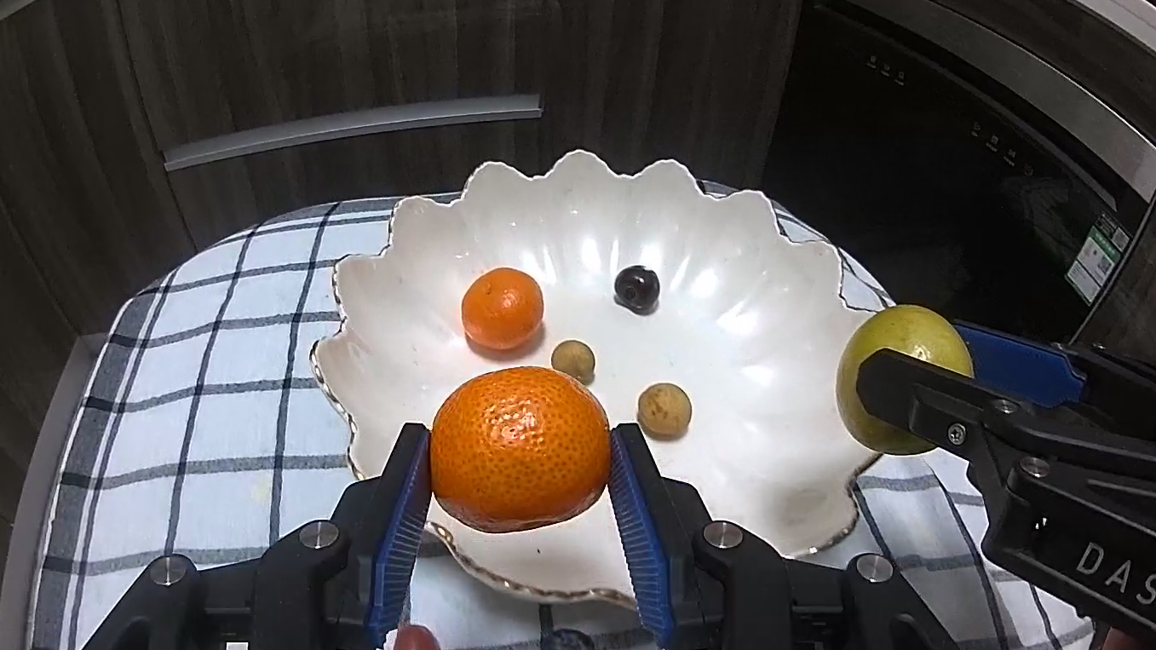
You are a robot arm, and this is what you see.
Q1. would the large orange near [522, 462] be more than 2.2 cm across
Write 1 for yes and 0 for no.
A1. 1

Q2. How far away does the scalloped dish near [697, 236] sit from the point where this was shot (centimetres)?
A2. 32.5 cm from the camera.

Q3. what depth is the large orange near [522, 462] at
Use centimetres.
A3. Around 10.4 cm.

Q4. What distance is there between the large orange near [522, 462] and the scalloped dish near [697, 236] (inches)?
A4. Somewhere around 10.3 in.

